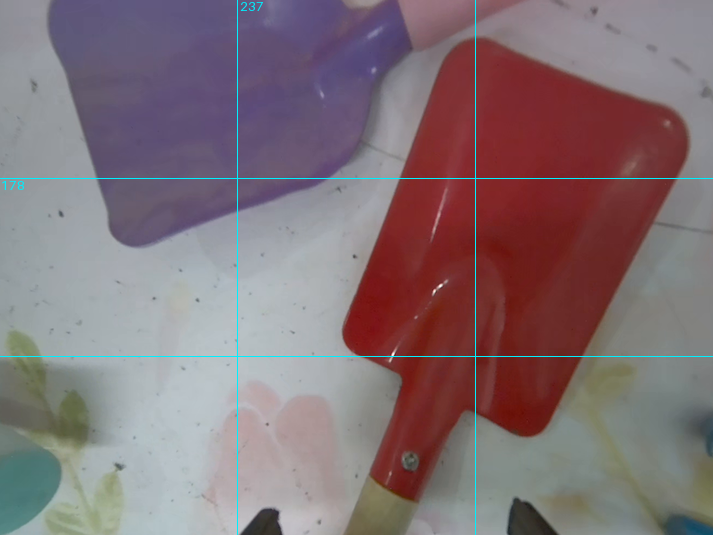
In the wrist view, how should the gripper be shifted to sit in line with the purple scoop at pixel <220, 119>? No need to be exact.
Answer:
Left by 6 centimeters, then up by 9 centimeters
